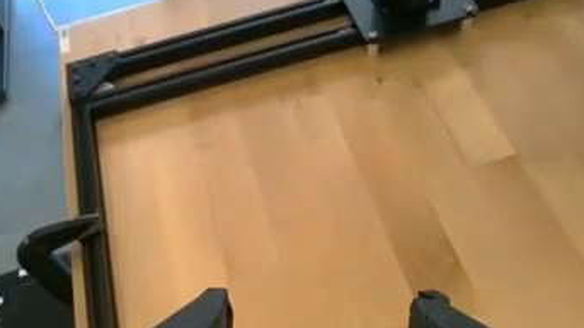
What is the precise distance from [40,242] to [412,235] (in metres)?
0.325

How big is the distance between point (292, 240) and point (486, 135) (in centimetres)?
21.4

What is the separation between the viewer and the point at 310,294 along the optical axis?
452 mm

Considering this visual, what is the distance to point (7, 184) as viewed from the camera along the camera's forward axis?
5.236ft

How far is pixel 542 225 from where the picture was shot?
18.57 inches

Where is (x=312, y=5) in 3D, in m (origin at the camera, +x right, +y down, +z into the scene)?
(0.022, -0.177, 0.647)

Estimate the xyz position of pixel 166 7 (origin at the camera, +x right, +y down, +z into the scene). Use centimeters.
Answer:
(-15.7, -19.2, 69.5)

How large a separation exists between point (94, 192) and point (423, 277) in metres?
0.312

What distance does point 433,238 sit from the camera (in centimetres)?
47.4

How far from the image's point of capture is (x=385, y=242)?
0.476 m

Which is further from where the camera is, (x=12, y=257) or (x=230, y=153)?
(x=12, y=257)

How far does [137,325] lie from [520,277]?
1.038 feet

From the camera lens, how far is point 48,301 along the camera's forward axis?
840 mm

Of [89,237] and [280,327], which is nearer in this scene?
[280,327]

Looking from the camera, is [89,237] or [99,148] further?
[99,148]

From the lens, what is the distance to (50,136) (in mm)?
1696

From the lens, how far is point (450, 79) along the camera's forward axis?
586 millimetres

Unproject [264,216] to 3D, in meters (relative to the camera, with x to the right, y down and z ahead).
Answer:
(-0.026, 0.049, 0.503)

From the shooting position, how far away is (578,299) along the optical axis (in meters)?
0.428

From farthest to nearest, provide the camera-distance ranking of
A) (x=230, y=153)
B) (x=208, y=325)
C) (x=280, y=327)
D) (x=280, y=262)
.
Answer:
(x=230, y=153) → (x=280, y=262) → (x=280, y=327) → (x=208, y=325)

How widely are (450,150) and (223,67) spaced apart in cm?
25.3

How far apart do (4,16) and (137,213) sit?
1.934 m

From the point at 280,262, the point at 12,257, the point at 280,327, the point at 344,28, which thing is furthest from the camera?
the point at 12,257
